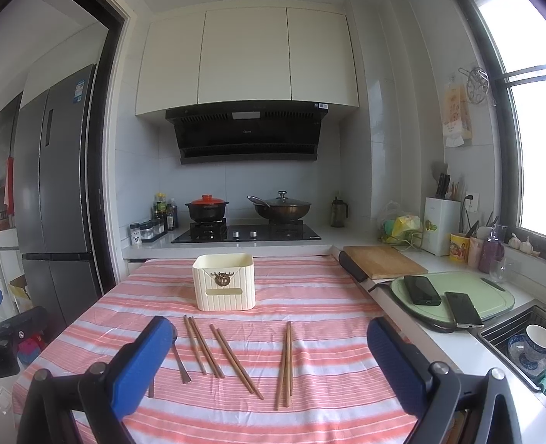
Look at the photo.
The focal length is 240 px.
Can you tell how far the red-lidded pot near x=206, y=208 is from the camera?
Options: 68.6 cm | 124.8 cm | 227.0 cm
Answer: 124.8 cm
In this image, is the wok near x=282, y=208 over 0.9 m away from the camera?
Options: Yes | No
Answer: Yes
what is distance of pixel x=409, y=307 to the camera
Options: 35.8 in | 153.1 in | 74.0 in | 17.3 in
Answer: 17.3 in
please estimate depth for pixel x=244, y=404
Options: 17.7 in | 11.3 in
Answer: 11.3 in
